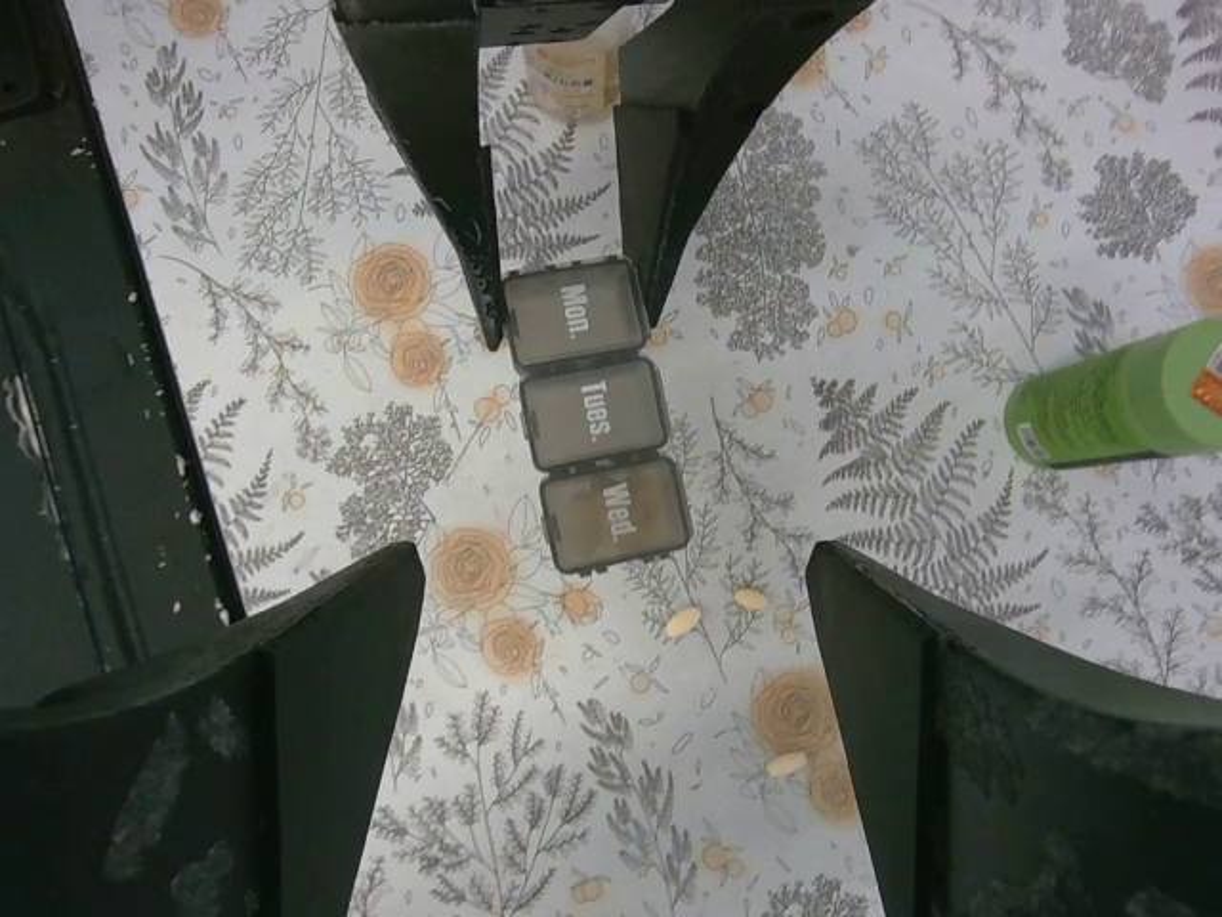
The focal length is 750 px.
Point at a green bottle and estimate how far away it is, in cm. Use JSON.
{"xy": [1135, 402], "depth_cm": 28.5}
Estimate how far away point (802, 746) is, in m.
0.360
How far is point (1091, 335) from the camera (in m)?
0.382
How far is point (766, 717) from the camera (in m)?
0.361
